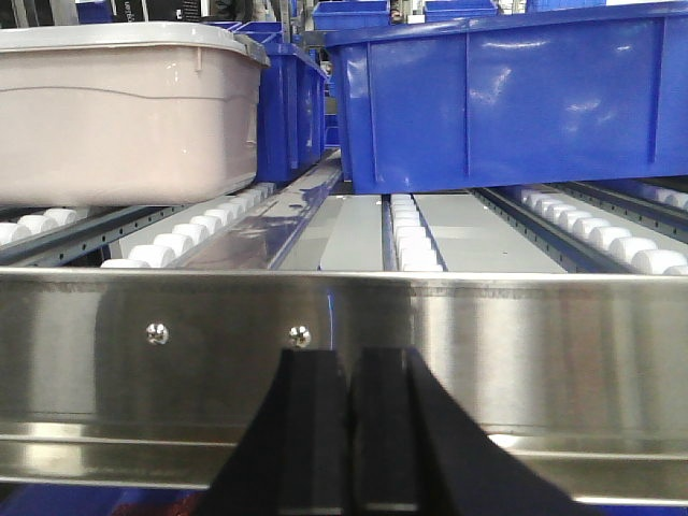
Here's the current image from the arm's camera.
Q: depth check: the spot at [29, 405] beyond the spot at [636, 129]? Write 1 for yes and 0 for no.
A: 0
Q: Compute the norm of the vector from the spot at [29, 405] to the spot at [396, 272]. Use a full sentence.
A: The spot at [396, 272] lies at a distance from the spot at [29, 405] of about 162 mm.
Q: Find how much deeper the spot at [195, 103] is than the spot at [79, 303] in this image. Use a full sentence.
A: The distance from the camera to the spot at [195, 103] exceeds that to the spot at [79, 303] by 237 mm.
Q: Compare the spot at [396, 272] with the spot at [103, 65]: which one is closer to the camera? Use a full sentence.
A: The nearer to the camera, of the spot at [396, 272] and the spot at [103, 65], is the spot at [396, 272].
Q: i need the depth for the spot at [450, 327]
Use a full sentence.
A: The range from the camera to the spot at [450, 327] is 206 mm.
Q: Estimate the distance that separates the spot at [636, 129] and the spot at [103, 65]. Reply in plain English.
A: Straight-line distance, the spot at [636, 129] to the spot at [103, 65]: 504 mm.
